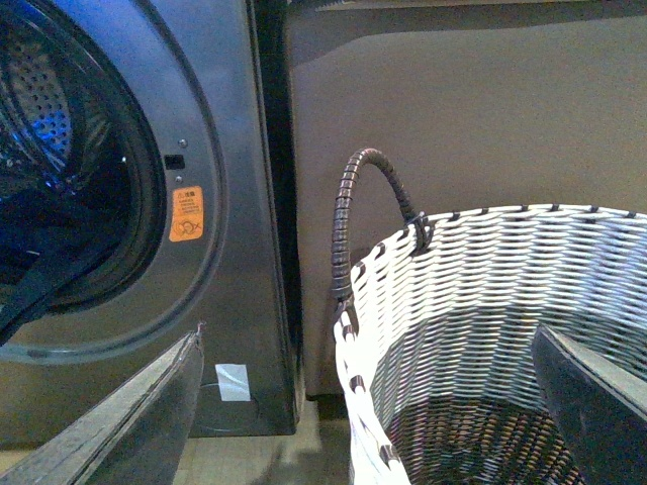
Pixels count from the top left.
The woven white-and-grey basket located at [485, 274] sits 35 cm from the gripper's fingertips.
